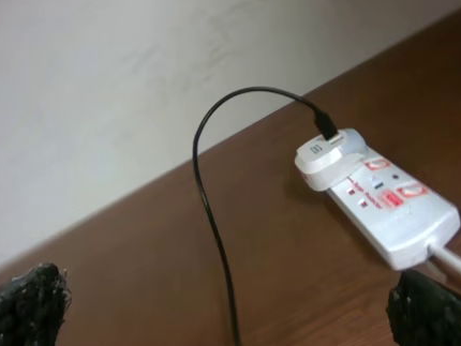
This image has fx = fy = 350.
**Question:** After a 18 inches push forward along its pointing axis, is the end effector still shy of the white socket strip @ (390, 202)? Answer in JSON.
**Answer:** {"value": false}

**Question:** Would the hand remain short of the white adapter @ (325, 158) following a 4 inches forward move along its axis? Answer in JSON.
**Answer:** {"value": true}

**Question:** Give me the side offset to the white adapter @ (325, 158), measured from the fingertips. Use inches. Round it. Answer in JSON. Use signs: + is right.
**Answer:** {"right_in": 4}

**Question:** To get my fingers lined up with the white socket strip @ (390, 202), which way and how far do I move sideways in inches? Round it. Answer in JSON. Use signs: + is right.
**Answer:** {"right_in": 5}

